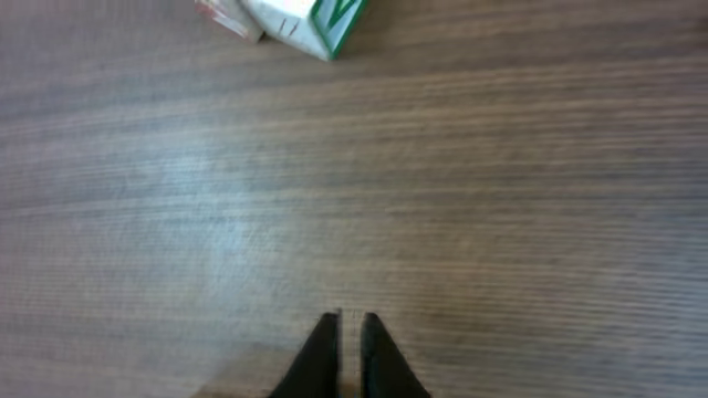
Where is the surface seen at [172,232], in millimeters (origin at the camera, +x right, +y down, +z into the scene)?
(-74, 14, 148)

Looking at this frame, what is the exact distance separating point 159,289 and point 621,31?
0.19 m

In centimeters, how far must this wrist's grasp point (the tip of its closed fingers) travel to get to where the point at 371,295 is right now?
3.4

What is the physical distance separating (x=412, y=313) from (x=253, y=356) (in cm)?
6.2

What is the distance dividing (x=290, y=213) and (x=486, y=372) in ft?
0.29

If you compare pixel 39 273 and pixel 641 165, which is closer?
pixel 641 165

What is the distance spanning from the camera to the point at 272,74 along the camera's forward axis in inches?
5.69

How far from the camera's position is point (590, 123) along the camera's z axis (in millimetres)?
117

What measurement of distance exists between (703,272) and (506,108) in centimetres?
7.6

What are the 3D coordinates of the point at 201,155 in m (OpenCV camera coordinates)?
(-0.062, -0.018, 0.148)

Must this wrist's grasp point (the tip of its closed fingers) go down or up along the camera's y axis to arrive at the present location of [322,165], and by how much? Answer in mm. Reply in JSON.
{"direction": "up", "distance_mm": 47}

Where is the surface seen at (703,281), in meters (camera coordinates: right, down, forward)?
(0.105, 0.025, 0.106)

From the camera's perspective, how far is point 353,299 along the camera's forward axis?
129 millimetres

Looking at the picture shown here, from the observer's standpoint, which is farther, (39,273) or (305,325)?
(39,273)

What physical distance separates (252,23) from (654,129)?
0.14m

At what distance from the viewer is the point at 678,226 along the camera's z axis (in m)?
0.11

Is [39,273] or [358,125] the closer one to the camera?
[358,125]

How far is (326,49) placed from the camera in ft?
0.43

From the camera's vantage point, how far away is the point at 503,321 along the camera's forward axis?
117mm

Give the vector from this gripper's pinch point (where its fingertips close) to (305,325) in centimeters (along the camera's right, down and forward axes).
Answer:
(-1.6, 1.2, 3.7)

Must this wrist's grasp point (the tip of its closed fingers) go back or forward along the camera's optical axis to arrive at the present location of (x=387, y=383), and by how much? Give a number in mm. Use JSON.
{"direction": "back", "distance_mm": 35}

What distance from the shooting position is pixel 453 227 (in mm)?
124

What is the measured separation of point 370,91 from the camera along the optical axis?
0.442 ft

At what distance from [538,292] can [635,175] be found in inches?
1.90

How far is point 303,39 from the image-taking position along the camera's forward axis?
5.09 inches
